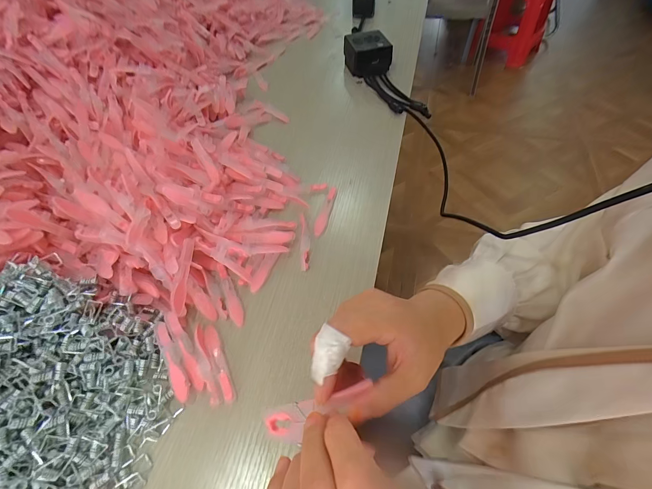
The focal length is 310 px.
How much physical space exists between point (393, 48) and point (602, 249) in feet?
1.695

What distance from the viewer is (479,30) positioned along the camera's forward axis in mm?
1640

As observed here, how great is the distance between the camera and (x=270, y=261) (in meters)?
0.358

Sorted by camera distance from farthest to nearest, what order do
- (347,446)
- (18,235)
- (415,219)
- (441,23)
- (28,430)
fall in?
(441,23)
(415,219)
(18,235)
(28,430)
(347,446)

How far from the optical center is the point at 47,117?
17.88 inches

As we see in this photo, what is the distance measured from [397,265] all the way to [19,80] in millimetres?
1124

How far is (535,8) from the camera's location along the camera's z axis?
5.381 ft

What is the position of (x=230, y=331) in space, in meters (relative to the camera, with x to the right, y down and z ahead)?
(-0.097, 0.088, 0.315)

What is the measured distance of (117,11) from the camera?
562 millimetres

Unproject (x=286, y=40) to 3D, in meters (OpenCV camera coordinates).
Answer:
(-0.094, -0.482, 0.739)

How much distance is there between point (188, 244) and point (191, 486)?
0.215 metres

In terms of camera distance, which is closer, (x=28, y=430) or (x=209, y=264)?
(x=28, y=430)

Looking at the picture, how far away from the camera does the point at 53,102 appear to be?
17.90 inches

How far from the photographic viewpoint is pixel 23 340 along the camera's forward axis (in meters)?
0.270

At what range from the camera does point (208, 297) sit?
0.331 metres

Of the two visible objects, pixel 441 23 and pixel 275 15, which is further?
pixel 441 23

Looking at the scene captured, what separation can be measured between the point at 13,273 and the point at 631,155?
210.5cm

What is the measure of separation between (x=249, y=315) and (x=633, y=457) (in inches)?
11.51

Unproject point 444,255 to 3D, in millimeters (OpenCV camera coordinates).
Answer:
(469, 43, 1240)

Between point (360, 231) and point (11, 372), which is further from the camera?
point (360, 231)

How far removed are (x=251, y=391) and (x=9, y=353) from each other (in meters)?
0.201

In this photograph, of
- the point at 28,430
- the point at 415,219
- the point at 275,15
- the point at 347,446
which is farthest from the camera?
the point at 415,219

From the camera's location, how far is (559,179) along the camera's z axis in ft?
4.613
